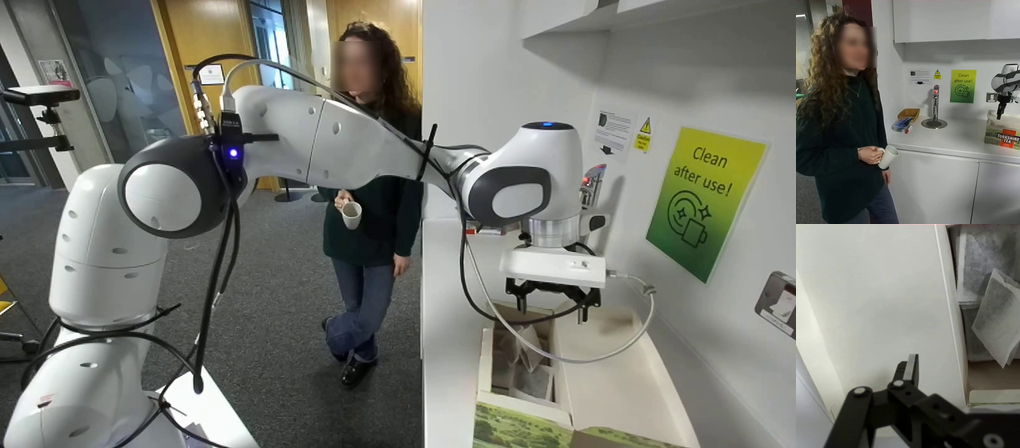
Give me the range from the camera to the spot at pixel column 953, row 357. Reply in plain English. Estimated at 21.1 cm.
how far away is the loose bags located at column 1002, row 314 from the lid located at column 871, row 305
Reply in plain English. approx 12.3 cm
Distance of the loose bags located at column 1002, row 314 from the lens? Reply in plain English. Its depth is about 20.8 cm.
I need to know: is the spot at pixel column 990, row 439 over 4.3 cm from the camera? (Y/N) Y.
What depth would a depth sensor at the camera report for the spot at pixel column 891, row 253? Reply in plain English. I'd estimate 19.0 cm.
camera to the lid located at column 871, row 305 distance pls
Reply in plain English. It's roughly 21.2 cm from the lens.
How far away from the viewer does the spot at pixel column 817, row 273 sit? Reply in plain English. Maybe 21.5 cm.
